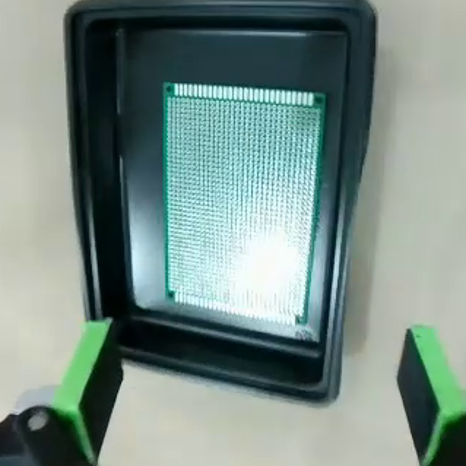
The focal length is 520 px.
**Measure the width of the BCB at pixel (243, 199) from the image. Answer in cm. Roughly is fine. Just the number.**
8

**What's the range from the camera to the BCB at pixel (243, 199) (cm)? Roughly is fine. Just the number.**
26

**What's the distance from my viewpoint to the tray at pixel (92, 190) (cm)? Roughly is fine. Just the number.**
25

